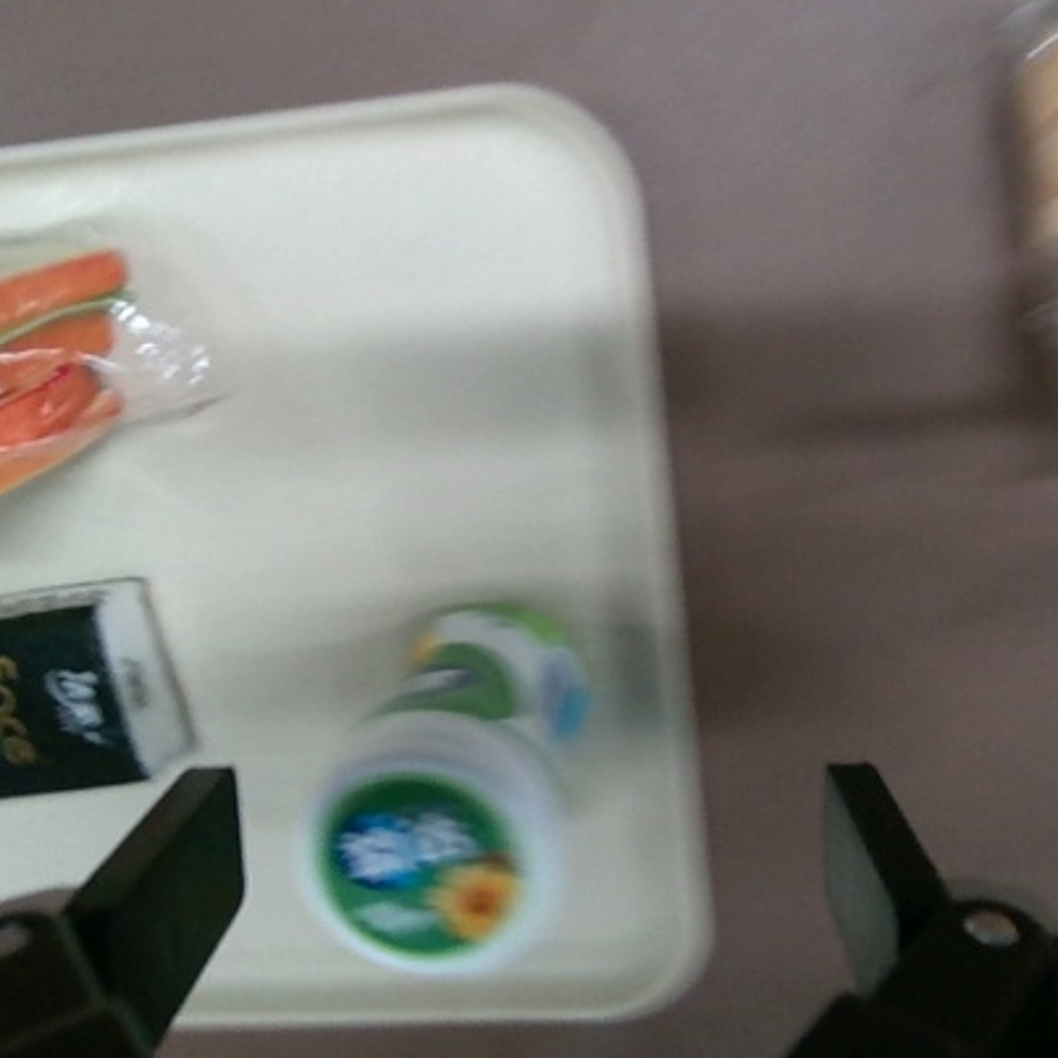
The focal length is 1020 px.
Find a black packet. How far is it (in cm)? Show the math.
Pixel: (24, 689)
Edges: (10, 600), (39, 792)
Apparent span = √((39 - 10)² + (792 - 600)²) = 194 px
Physical span ≈ 5.4 cm
Distance = focal length × physical span / apparent span = 1020 × 5.4 / 194 = 28.4 cm
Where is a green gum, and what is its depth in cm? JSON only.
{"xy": [442, 830], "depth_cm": 17.9}
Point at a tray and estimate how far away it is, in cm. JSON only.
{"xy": [413, 324], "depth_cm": 26.8}
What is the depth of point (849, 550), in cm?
27.3
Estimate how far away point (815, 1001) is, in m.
0.306
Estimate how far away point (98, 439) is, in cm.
28.4
